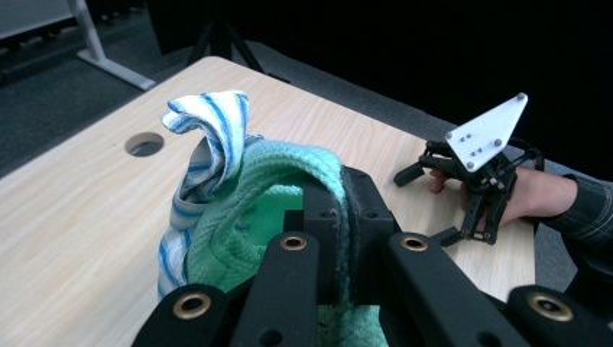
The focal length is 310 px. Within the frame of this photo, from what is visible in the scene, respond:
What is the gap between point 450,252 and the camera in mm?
378

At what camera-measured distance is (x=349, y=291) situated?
0.277 ft

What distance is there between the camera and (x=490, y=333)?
47 millimetres

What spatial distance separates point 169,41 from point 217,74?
114.4 cm

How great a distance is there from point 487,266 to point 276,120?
13.81 inches

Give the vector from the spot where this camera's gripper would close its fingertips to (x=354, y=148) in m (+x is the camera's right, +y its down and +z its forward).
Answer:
(0.064, -0.046, 0.366)

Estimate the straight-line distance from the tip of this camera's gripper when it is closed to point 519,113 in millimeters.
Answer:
282

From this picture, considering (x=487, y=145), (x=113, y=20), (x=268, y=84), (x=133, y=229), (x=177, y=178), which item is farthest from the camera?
(x=113, y=20)

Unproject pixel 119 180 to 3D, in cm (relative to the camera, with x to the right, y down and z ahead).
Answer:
(-23.0, 0.8, 38.2)

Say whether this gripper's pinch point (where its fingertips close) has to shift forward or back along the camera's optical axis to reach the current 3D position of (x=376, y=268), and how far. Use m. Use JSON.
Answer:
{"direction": "back", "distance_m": 0.035}

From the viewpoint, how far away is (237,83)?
21.63 inches

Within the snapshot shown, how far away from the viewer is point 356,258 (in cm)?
7.9

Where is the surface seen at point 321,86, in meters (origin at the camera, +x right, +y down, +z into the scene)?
(0.079, -0.461, 1.650)

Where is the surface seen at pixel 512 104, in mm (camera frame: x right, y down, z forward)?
(204, -68, 309)

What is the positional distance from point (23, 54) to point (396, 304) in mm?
2232

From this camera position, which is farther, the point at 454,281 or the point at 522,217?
the point at 522,217

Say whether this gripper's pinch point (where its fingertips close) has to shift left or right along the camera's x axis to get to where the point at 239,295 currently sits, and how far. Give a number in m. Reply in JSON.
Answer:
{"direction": "left", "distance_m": 0.023}

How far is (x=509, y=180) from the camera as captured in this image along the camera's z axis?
329 mm

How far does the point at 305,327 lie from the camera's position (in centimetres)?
4.9

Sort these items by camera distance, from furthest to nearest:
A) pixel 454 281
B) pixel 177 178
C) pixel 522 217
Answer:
pixel 522 217 > pixel 177 178 > pixel 454 281

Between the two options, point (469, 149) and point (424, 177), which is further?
point (424, 177)

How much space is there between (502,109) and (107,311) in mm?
425

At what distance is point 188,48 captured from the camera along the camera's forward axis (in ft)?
6.07

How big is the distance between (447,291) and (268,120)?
459 mm

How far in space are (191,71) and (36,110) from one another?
50.38 inches

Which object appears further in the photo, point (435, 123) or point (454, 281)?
point (435, 123)

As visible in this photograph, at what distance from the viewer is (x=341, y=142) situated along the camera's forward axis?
484 millimetres
